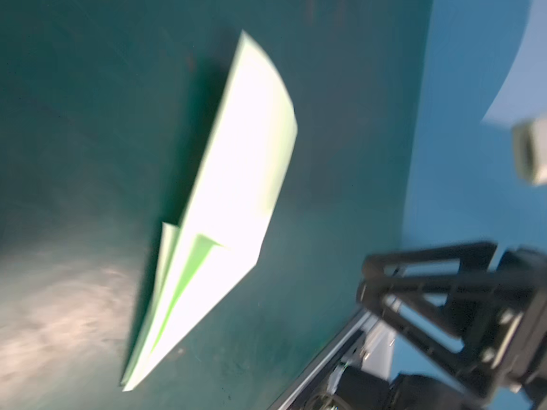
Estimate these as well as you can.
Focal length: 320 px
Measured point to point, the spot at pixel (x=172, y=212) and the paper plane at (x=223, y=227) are 41 millimeters apart.
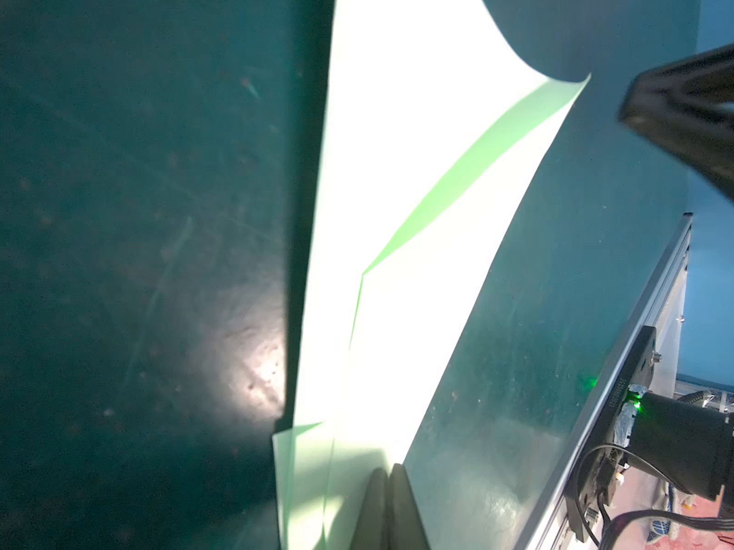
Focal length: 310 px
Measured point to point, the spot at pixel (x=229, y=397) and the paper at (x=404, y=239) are 54 millimeters apart.
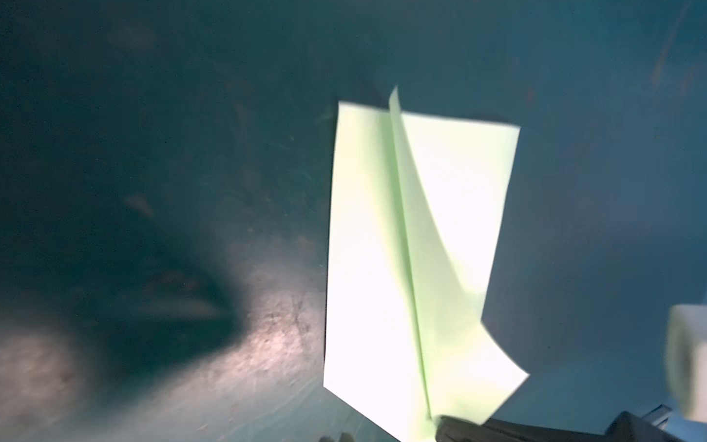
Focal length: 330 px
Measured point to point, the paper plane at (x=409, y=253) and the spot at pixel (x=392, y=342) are 42 millimeters apart.
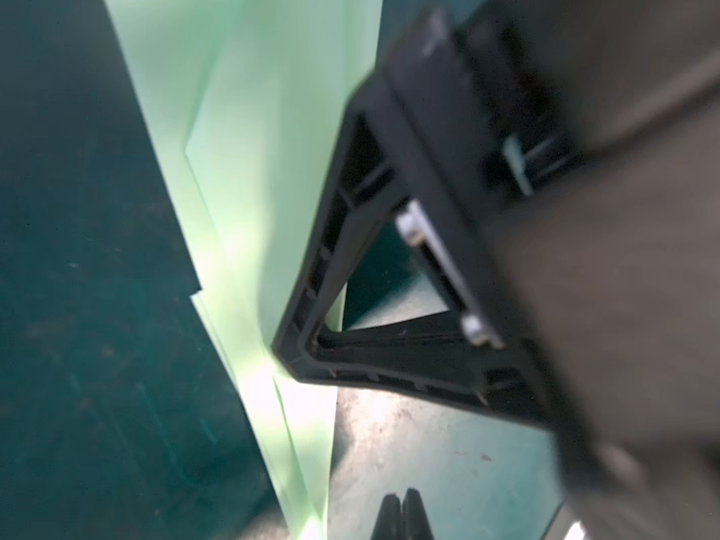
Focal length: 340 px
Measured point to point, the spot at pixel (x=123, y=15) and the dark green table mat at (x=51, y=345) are 82 millimeters apart.
